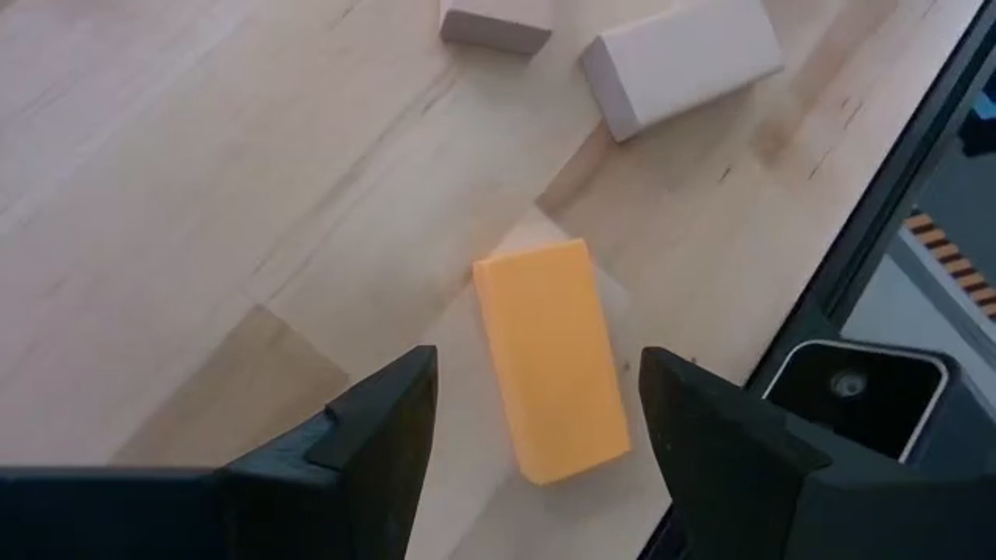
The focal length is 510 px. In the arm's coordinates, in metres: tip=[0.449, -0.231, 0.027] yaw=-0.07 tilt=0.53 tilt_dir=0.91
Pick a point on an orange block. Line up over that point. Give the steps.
Orange block: pixel (554, 361)
Going straight down, the gripper lands at: (513, 365)
Offset right in the picture ≈ 0.011 m
Offset up in the picture ≈ 0.001 m
Picture right, in the arm's axes = (cos(yaw), sin(yaw)) = (cos(-0.07), sin(-0.07)) = (0.998, -0.070)
Picture up, in the arm's axes = (-sin(yaw), cos(yaw)) = (0.070, 0.998)
Move = offset right · picture right + offset up · picture up = 0.011 · (0.998, -0.070) + 0.001 · (0.070, 0.998) = (0.011, 0.000) m
Goal = tip + move = (0.449, -0.231) + (0.011, 0.000) = (0.460, -0.231) m
Length of the move = √(0.011² + 0.000²) = 0.011 m
Lined up to begin with (within 0.02 m)? 0.011 < 0.02, so yes
